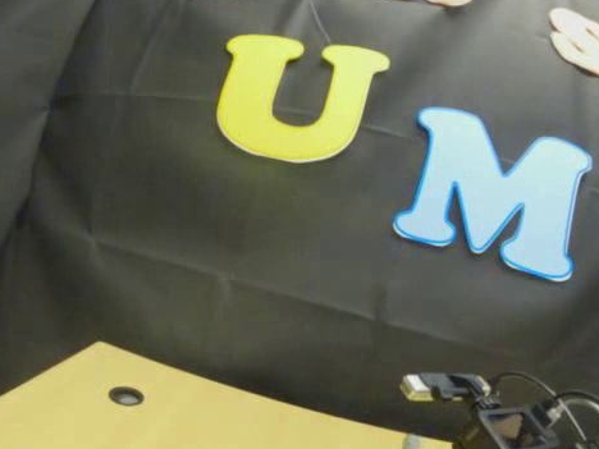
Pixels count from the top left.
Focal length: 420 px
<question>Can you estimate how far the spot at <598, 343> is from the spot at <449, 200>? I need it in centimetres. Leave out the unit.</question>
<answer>54.1</answer>
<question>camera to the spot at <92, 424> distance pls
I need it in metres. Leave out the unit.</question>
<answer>0.503</answer>
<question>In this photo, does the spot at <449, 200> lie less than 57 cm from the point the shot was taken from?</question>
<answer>no</answer>
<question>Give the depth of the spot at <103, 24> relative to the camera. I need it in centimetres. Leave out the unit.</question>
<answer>106.0</answer>
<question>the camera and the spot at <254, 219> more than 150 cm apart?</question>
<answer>no</answer>
